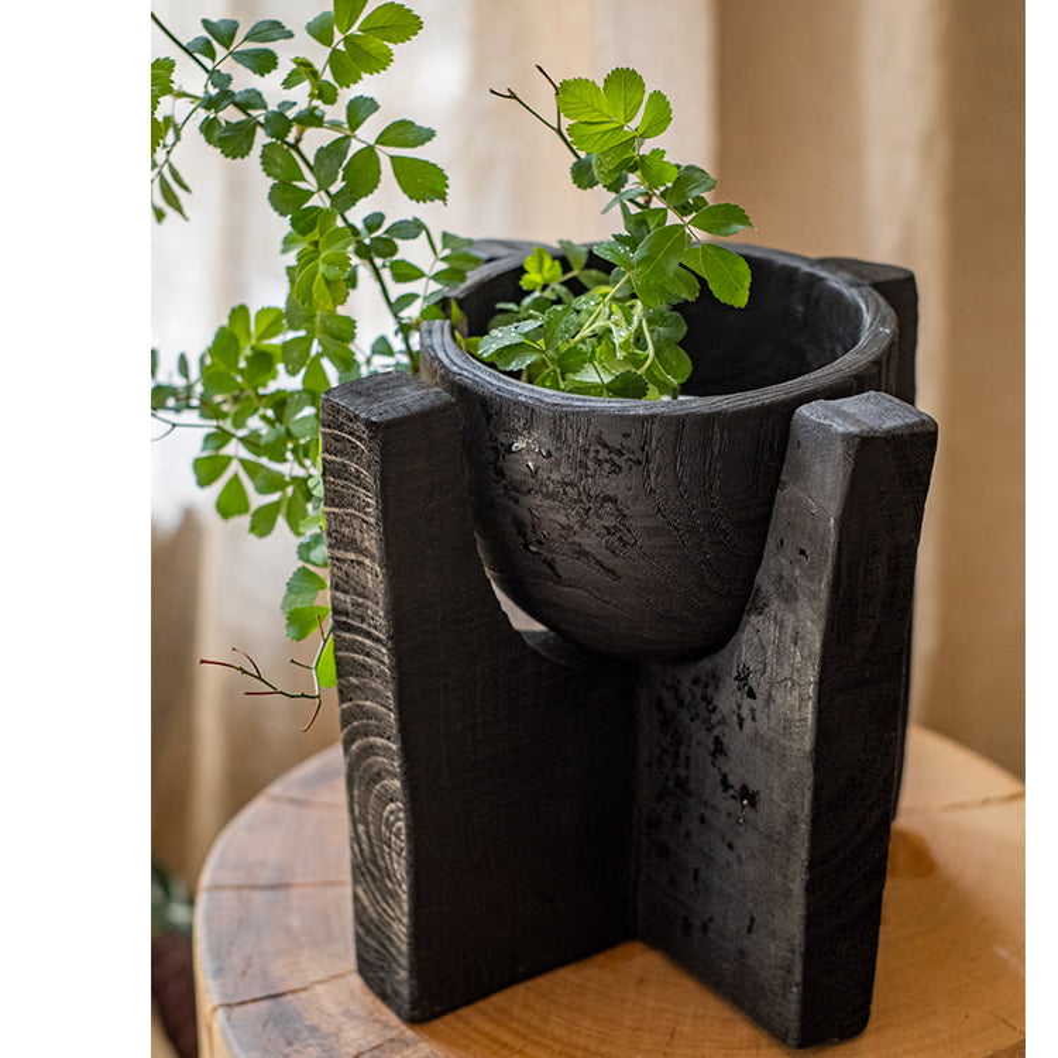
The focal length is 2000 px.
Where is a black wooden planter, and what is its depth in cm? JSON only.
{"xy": [645, 653], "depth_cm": 80.2}
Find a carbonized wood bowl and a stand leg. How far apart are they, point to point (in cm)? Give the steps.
Carbonized wood bowl: at (655, 467), depth ≈ 72.5 cm
Stand leg: at (794, 737), depth ≈ 76.3 cm
Difference across the image ≈ 11.6 cm
Depth difference = 76.3 - 72.5 = 3.8 cm
Total distance = sqrt(difference across the image^2 + depth difference^2) = sqrt(11.6^2 + 3.8^2) = 12.2 cm
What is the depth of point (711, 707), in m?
0.807
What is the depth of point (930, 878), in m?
0.933
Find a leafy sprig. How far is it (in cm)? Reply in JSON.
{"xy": [638, 253], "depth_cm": 74.4}
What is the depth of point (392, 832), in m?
0.812
